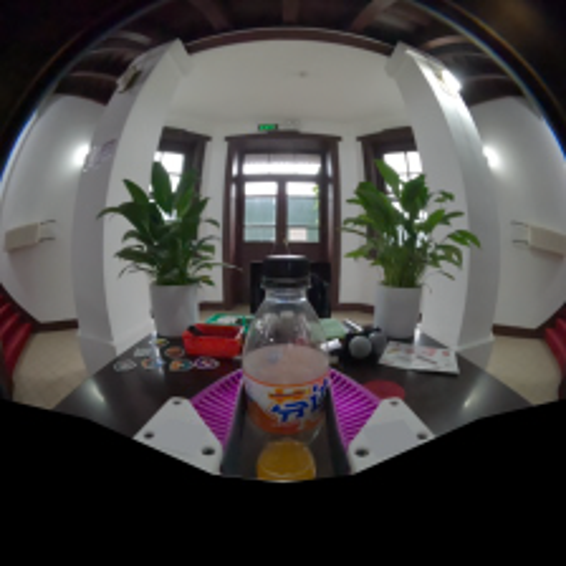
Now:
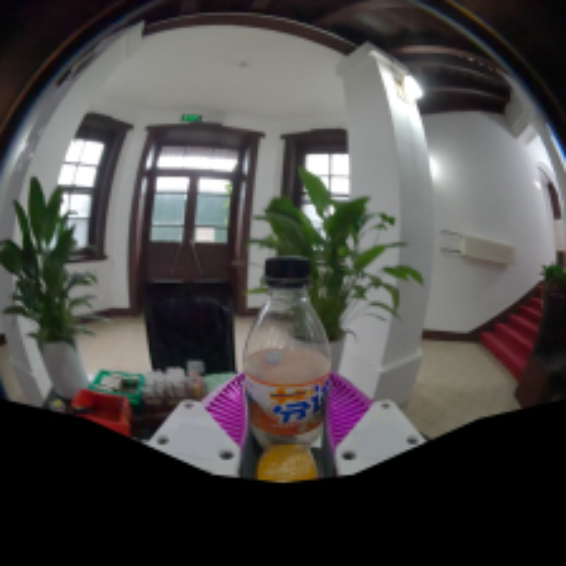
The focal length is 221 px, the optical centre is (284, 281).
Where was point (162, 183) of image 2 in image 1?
[251, 188]
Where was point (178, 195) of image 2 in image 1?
[267, 199]
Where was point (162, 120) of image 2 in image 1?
[240, 130]
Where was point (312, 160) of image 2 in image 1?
[389, 159]
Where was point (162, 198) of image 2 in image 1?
[253, 202]
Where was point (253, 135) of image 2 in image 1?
[331, 139]
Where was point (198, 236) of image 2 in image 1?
[291, 236]
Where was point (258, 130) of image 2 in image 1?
[335, 134]
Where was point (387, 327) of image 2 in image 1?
[463, 306]
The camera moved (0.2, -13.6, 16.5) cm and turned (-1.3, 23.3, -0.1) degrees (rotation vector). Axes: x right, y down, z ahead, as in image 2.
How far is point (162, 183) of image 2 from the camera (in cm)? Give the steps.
Match in image 1: (251, 188)
Lens distortion: too large to triangulate
Estimated depth ≈ 292.4 cm
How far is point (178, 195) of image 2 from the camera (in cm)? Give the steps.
Match in image 1: (267, 199)
Lens distortion: too large to triangulate
Estimated depth ≈ 305.8 cm
